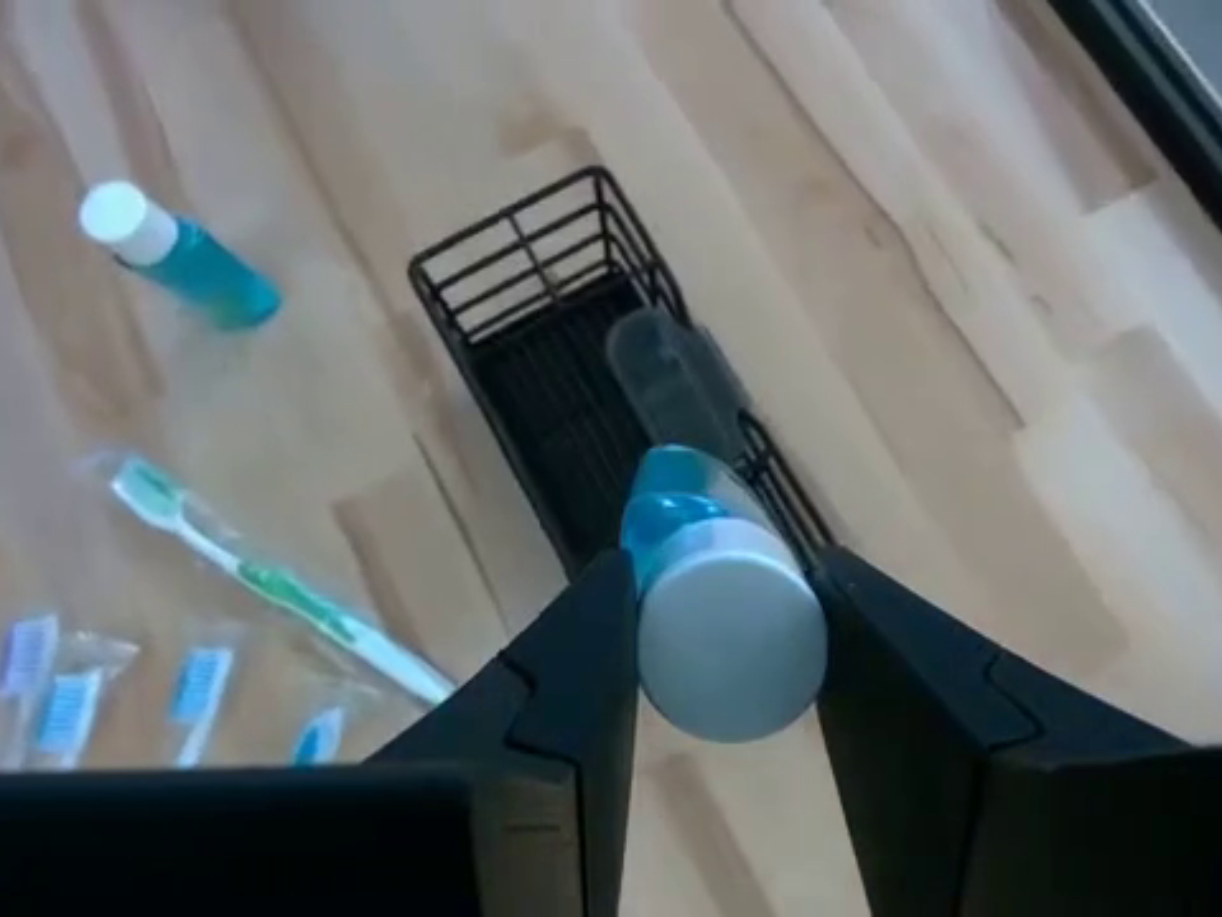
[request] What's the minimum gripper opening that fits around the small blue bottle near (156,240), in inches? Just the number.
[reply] 1.0
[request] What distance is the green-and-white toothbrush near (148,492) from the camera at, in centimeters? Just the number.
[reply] 35.1
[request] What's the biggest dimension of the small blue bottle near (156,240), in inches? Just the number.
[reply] 3.5
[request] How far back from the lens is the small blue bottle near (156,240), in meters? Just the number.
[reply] 0.298
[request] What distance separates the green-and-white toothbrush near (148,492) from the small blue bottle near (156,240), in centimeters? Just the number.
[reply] 11.3
